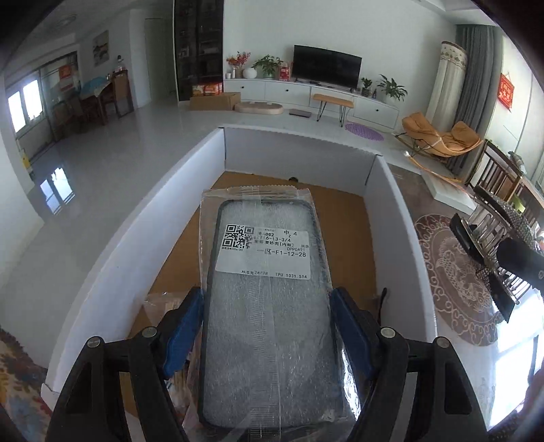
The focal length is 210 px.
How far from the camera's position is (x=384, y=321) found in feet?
0.658

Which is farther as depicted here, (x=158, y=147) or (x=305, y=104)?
(x=305, y=104)

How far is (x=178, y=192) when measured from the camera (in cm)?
26.1

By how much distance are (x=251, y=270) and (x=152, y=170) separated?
169.7 cm

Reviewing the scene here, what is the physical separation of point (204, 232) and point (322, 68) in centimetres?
290.2

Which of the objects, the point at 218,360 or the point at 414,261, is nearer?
the point at 218,360

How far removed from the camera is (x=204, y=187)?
34.2cm

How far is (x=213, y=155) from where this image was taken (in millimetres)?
339

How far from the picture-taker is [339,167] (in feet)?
1.155

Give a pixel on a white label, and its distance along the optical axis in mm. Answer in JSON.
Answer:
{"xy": [263, 252], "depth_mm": 124}

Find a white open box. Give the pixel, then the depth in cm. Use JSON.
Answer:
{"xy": [391, 238], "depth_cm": 23.3}

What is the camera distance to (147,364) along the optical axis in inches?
2.10

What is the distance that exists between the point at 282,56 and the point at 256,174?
2.718 meters

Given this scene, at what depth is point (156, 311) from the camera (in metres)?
0.195

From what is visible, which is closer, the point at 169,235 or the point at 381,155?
the point at 169,235

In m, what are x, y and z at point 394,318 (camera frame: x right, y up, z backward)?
(0.137, -0.088, -0.182)

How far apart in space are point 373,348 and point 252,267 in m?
0.077

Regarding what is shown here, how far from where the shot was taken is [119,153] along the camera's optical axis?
5.577ft

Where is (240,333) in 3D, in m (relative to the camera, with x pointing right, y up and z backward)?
(-0.013, -0.048, -0.095)

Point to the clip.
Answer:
[493, 234]
